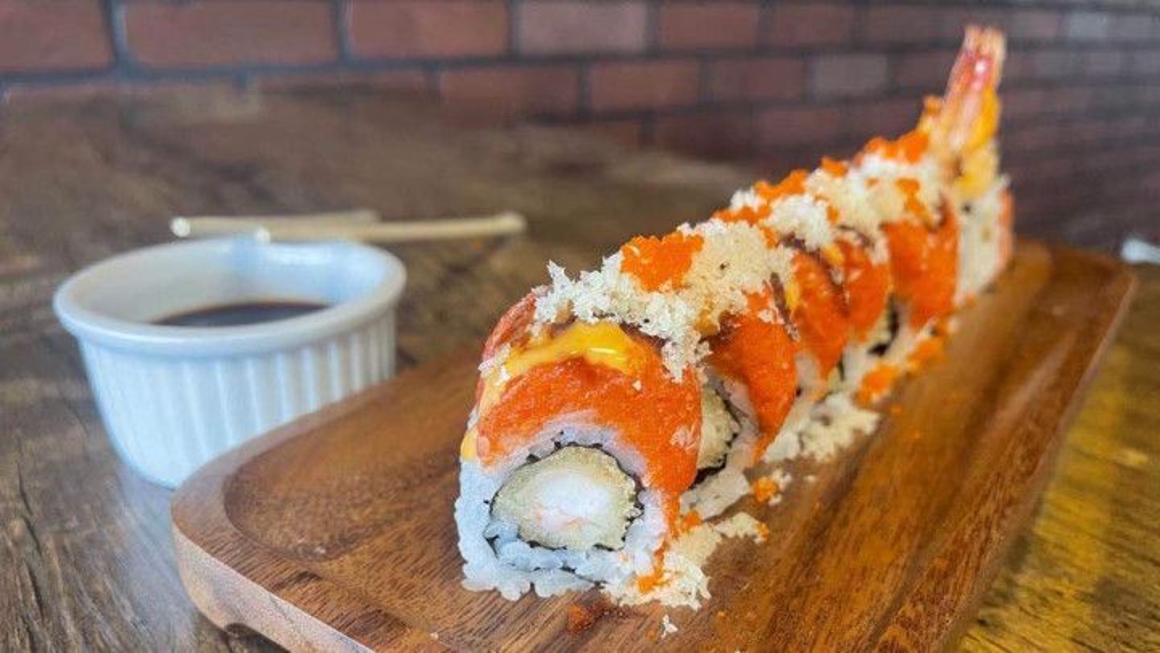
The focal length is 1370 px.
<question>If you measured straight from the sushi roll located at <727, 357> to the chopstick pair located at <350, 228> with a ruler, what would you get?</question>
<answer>16.7 cm</answer>
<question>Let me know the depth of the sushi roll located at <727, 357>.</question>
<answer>31.5 cm</answer>
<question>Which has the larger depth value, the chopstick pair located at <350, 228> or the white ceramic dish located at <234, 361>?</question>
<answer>the chopstick pair</answer>
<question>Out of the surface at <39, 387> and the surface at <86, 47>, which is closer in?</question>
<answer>the surface at <39, 387></answer>
